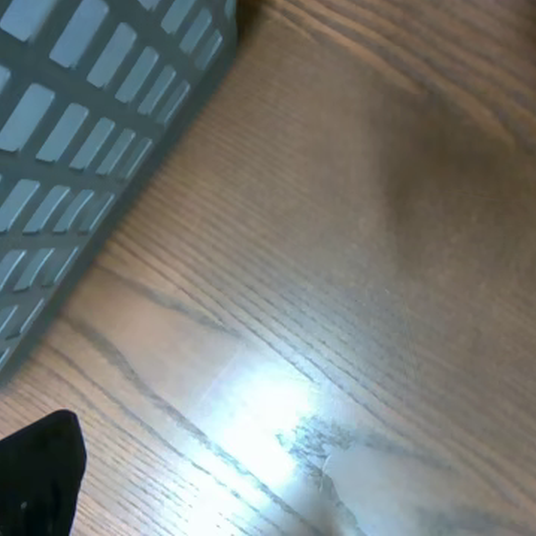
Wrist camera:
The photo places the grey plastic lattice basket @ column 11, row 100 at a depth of 160 millimeters.
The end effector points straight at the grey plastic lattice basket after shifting 99 millimeters to the left and 52 millimeters up.
